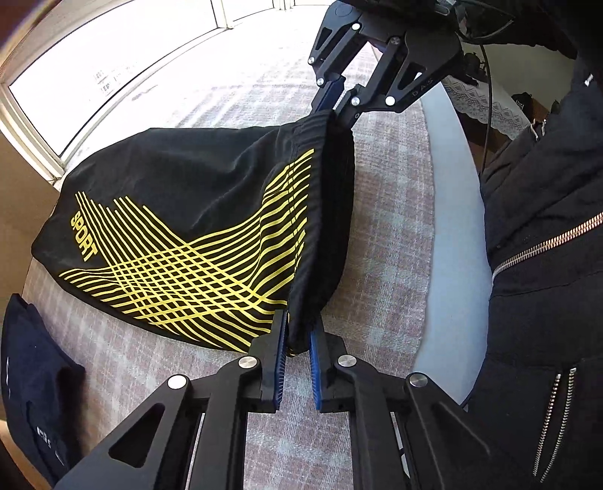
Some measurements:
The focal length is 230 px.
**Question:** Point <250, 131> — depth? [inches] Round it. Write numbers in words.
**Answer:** Nine inches

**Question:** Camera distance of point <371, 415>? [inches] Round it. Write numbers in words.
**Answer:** Two inches

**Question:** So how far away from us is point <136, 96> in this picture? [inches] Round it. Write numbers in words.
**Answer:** Fifteen inches

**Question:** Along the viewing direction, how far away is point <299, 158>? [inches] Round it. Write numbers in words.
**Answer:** Six inches

